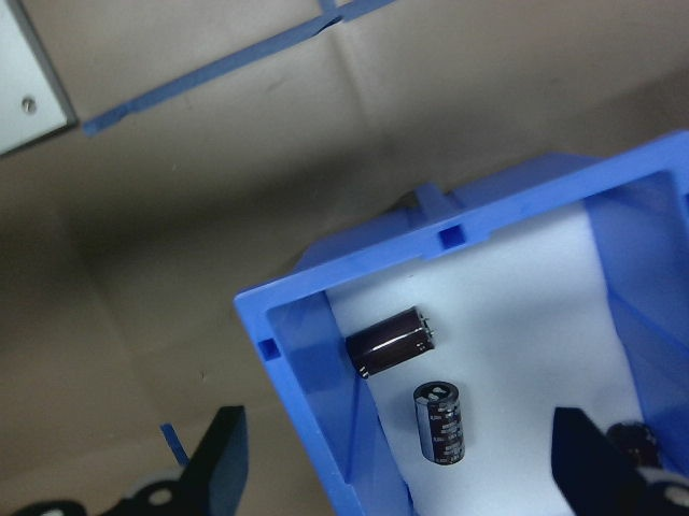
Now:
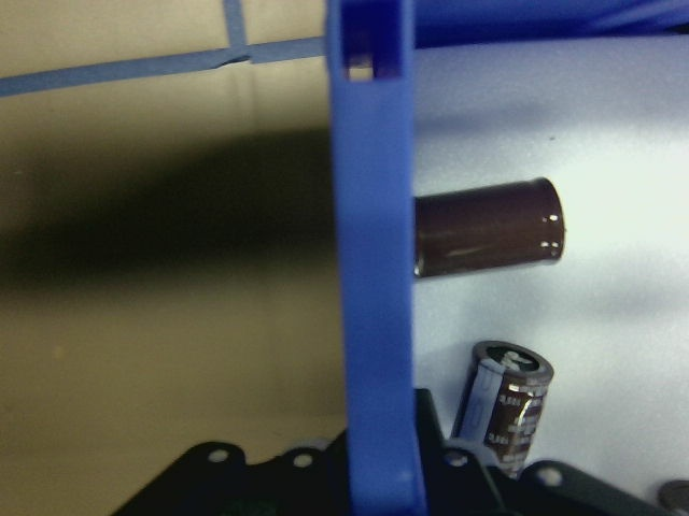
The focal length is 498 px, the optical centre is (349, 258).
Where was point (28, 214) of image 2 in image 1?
[186, 201]
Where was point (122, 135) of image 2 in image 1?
[250, 114]
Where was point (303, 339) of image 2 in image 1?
hidden
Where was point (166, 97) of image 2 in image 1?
[279, 71]
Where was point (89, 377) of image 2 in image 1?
hidden
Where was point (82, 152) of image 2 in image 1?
[220, 137]
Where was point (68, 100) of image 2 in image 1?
[201, 96]
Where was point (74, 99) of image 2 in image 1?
[206, 94]
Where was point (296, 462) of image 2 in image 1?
on the gripper
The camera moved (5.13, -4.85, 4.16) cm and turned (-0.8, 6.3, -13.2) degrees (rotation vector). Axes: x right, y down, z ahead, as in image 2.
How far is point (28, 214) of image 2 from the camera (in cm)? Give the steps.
In image 1: (186, 201)
Lens distortion: small
Corrected for the turn = (186, 201) rotated by (0.8, -6.3, 13.2) degrees = (142, 148)
Shift in x = 142 − 28 = 114 px
Pixels from centre = 142 − 349 = -207 px
Depth = (focal length × move right − pixels from centre × move ahead) / shift = (498 × 5.13 − (-207) × 4.16) / 114 = (2554.74 − (-861.12)) / 114 = 3415.86 / 114 = 30.0 cm
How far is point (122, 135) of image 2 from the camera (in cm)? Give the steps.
In image 1: (250, 114)
Lens distortion: small
Corrected for the turn = (250, 114) rotated by (0.8, -6.3, 13.2) degrees = (229, 77)
Shift in x = 229 − 122 = 107 px
Pixels from centre = 229 − 349 = -120 px
Depth = (focal length × move right − pixels from centre × move ahead) / shift = (498 × 5.13 − (-120) × 4.16) / 107 = (2554.74 − (-499.2)) / 107 = 3053.94 / 107 = 28.5 cm
